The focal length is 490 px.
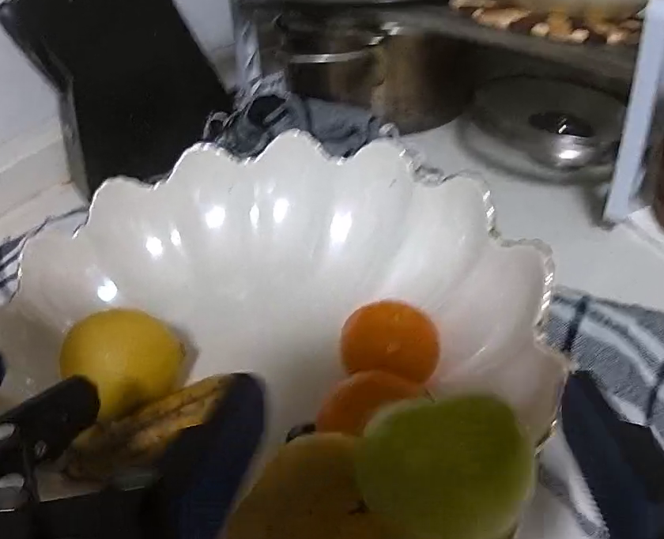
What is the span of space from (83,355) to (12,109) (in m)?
0.345

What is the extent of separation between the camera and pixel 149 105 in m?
0.379

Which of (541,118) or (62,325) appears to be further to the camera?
(541,118)

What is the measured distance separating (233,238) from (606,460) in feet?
0.844

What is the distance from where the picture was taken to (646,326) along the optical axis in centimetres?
22.0

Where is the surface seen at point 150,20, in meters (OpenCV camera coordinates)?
(-0.155, -0.196, 0.340)

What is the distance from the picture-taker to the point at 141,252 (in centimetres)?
29.0

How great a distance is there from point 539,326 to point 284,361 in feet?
0.432

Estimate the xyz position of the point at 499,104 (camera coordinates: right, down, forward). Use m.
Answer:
(0.136, -0.137, 0.370)

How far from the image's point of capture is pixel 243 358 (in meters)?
0.257

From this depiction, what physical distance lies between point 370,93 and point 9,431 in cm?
36.8

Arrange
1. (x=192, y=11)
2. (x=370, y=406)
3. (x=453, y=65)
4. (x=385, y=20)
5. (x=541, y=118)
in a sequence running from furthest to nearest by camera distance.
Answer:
(x=192, y=11) → (x=453, y=65) → (x=541, y=118) → (x=385, y=20) → (x=370, y=406)

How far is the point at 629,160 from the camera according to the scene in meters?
0.254

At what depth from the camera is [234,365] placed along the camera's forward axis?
0.254m

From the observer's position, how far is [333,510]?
13.4 cm

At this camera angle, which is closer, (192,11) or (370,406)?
(370,406)

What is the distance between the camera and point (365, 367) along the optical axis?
0.212 meters

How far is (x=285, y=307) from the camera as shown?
28.1 centimetres

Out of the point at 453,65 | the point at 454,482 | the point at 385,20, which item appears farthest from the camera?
the point at 453,65

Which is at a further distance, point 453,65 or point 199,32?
point 199,32

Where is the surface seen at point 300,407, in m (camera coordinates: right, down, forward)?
(-0.016, 0.066, 0.230)

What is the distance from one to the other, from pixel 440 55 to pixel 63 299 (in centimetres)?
35.0

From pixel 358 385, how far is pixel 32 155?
0.424 metres
